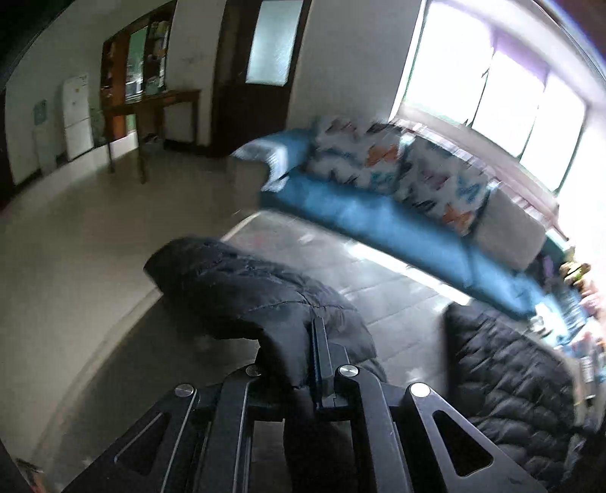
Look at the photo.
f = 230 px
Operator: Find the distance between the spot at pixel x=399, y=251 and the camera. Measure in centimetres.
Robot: 99.9 centimeters
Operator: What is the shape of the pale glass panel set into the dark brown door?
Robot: Rectangular
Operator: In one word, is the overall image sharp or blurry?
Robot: Blurry
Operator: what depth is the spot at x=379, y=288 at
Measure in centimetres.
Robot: 30.9 centimeters
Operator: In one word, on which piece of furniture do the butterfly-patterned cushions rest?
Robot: Sofa
